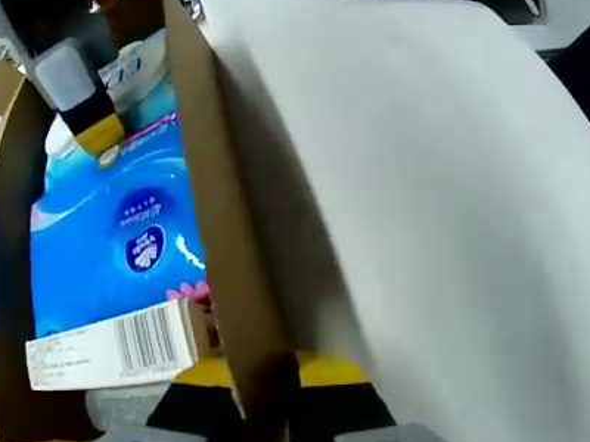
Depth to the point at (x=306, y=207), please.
174 millimetres
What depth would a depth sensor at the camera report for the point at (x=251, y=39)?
231 millimetres
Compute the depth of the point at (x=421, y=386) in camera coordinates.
130 millimetres
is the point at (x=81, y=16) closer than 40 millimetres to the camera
no
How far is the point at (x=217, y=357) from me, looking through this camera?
99 millimetres
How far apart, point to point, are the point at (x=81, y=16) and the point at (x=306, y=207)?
152 millimetres
